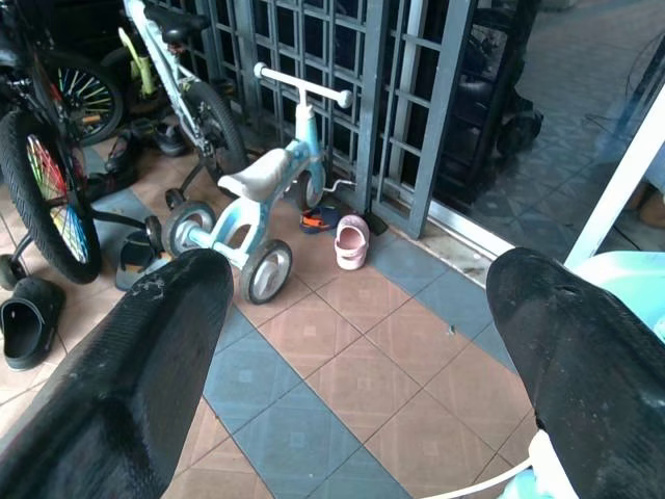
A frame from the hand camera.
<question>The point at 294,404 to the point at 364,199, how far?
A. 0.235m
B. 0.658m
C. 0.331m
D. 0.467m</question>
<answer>B.</answer>
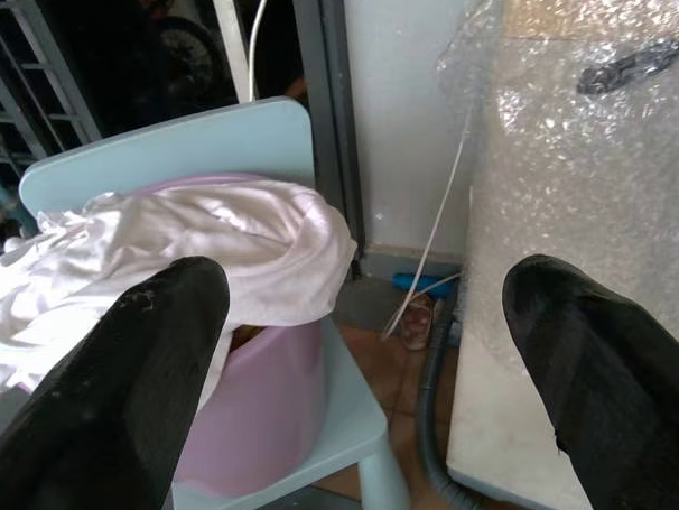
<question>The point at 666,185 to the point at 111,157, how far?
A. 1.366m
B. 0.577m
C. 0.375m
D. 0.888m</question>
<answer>B.</answer>
